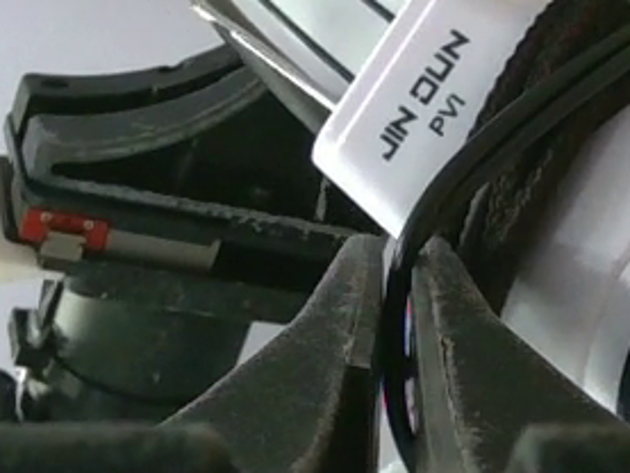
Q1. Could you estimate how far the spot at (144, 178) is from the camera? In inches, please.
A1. ~10.0 in

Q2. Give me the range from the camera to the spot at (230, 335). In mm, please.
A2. ~280 mm

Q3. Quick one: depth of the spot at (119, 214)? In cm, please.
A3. ~24.8 cm

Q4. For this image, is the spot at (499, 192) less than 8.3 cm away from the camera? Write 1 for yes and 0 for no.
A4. 0

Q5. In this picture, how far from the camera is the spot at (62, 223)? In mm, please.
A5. ~242 mm

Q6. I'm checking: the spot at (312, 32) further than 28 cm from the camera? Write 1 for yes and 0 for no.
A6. 0

